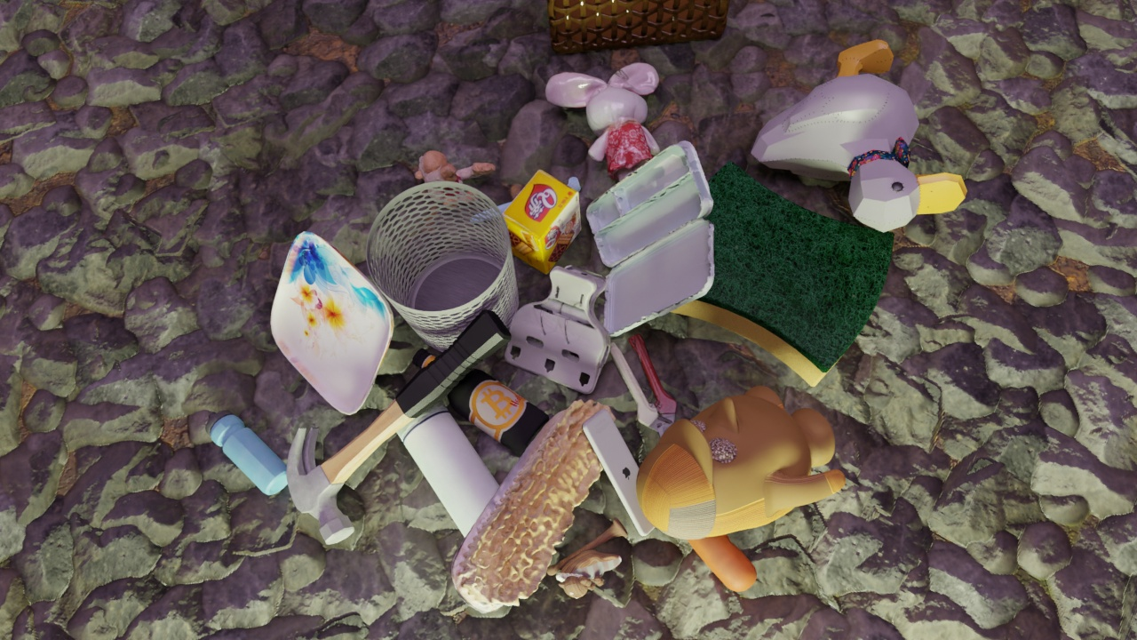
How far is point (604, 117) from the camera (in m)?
1.04
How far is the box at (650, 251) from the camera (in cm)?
96.8
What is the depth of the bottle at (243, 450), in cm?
98.6
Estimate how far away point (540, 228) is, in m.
1.00
